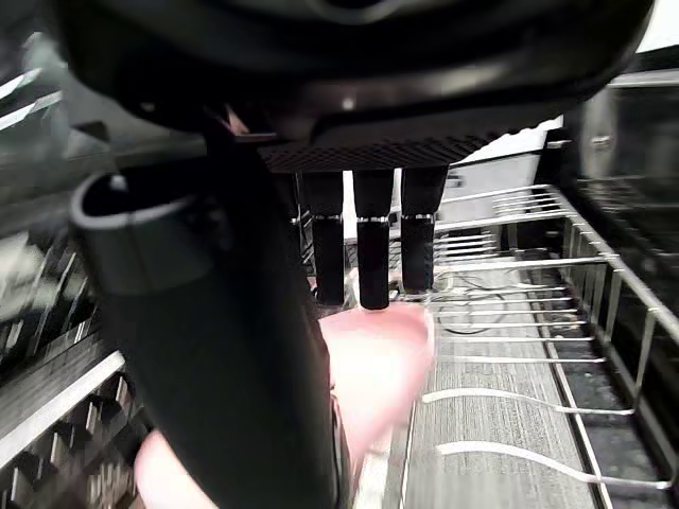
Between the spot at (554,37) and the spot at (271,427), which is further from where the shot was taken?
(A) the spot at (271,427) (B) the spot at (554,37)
A
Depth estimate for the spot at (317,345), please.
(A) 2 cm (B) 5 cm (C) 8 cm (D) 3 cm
C
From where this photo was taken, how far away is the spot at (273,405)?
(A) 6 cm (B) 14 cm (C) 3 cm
A
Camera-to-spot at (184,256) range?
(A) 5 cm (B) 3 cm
A
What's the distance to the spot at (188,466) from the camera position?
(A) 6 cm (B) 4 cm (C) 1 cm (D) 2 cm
A
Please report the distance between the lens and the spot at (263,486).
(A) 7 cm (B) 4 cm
A
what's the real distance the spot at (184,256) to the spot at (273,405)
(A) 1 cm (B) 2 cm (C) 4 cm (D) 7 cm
C
